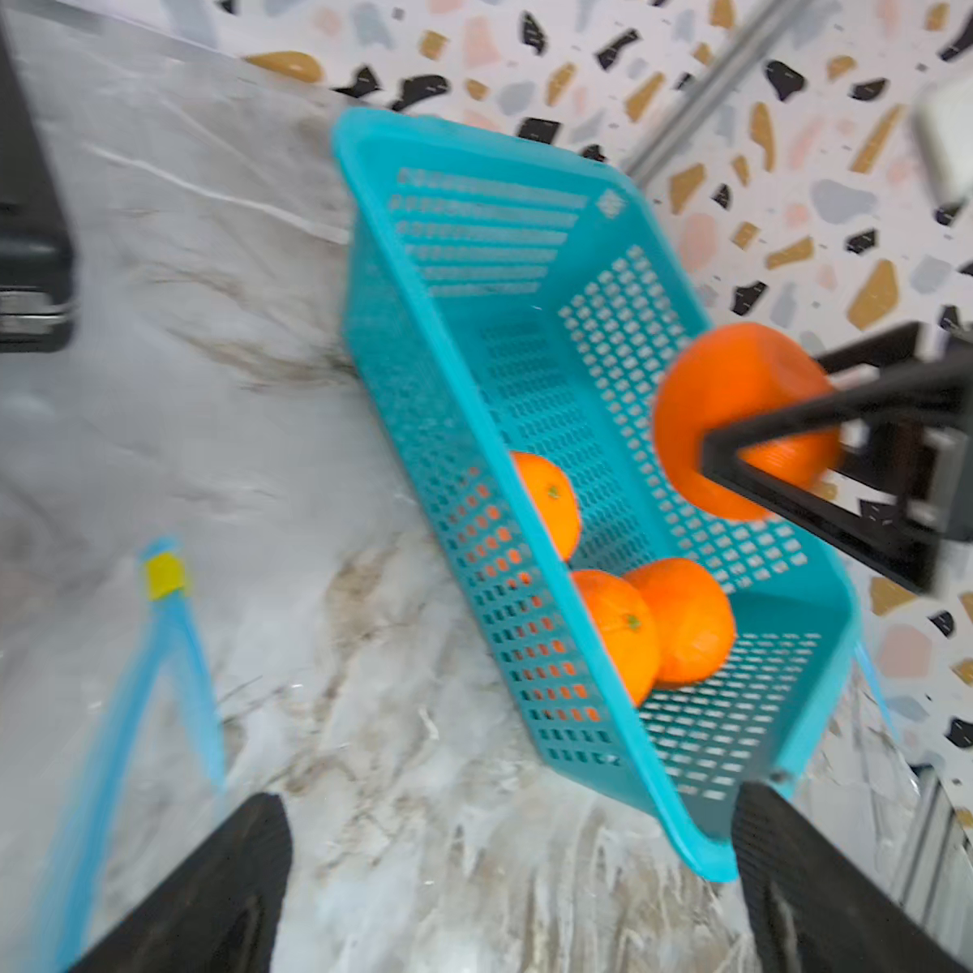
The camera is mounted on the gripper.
Q: I'm aiming for the orange at [687, 599]: left or right from here?
A: right
Q: Robot self-check: advance 400 millimetres in gripper direction; still short of the orange at [687, 599]? Yes or no?
A: no
